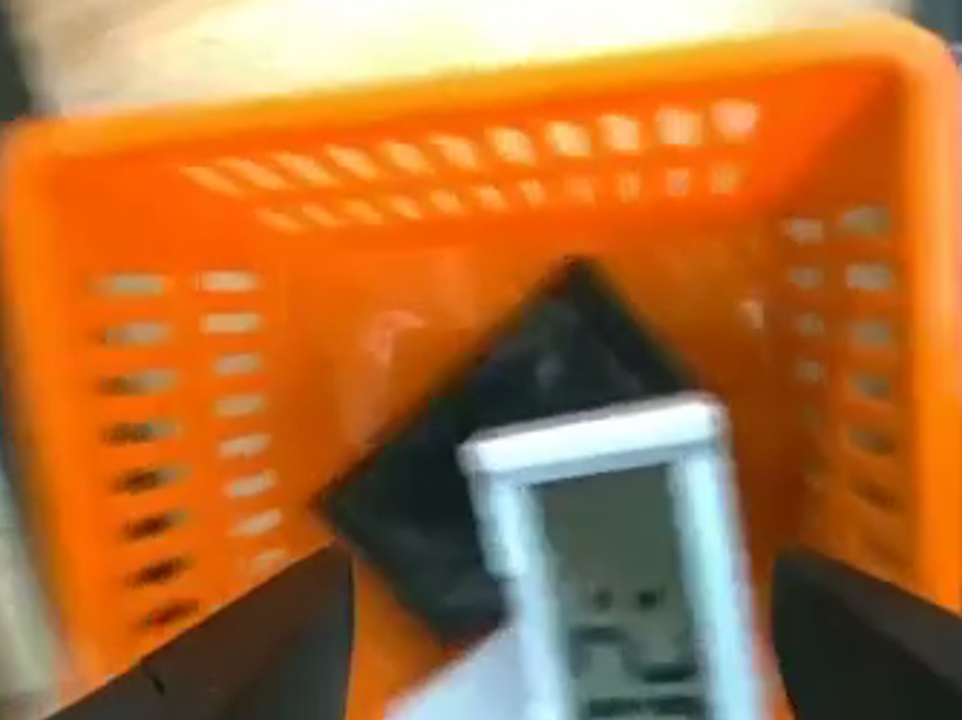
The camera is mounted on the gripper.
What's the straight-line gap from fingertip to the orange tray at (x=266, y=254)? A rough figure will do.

9 centimetres

